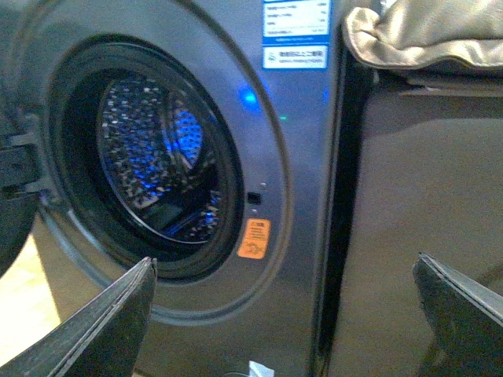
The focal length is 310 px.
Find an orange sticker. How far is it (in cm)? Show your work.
Pixel: (255, 238)
Edge pixels: (243, 236), (268, 241)
Apparent span = √((268 - 243)² + (241 - 236)²) = 25 px
Real span ≈ 3.4 cm
Depth = focal length · real span / apparent span = 310 · 3.4 / 25 = 42.2 cm
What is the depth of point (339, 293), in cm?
42.6
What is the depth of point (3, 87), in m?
0.497
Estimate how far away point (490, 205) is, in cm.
29.5
